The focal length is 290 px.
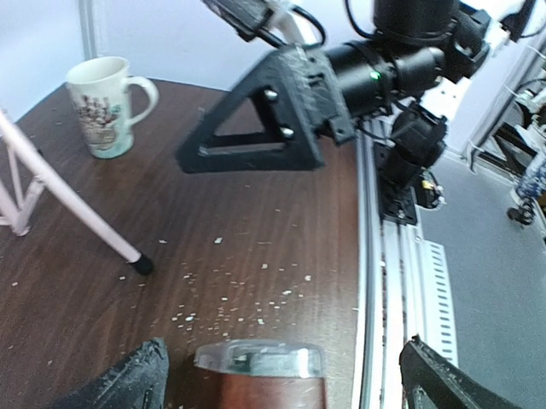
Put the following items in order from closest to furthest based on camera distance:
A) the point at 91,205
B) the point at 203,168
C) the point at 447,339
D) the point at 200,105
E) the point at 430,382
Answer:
the point at 430,382
the point at 203,168
the point at 447,339
the point at 91,205
the point at 200,105

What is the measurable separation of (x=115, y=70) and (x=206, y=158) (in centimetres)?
32.7

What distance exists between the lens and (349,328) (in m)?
0.303

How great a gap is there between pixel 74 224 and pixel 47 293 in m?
0.100

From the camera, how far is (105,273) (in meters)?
0.281

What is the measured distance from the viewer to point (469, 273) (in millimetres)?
385

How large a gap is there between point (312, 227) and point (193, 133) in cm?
26.4

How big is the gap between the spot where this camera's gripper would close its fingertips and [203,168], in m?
0.107

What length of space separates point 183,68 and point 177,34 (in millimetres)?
88

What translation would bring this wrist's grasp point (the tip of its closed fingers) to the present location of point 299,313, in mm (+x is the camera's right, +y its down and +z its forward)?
(20, 59, 212)

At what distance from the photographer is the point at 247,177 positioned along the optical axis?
0.421 m

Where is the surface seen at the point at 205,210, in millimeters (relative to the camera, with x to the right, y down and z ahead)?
(-99, -4, 368)

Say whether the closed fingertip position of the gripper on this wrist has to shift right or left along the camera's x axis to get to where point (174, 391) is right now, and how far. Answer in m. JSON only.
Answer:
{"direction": "left", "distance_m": 0.102}

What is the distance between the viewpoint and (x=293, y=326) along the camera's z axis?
11.53 inches

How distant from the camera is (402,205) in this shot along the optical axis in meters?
0.433

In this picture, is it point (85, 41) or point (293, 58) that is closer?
point (293, 58)

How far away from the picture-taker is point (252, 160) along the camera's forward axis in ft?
0.496

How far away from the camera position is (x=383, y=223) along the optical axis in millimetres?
417

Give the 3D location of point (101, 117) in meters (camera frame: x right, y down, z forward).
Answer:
(-0.247, -0.132, 0.328)

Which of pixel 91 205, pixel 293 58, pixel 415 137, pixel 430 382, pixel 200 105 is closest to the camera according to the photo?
pixel 430 382

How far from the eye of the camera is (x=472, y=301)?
0.351m

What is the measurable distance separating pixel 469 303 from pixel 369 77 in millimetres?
362

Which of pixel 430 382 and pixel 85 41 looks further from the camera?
pixel 85 41

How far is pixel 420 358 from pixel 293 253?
0.278 meters

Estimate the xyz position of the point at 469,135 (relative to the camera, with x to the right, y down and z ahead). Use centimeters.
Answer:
(46.2, -19.1, 58.3)

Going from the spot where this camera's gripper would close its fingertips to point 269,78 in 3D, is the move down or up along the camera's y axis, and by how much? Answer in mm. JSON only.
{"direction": "up", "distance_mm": 118}
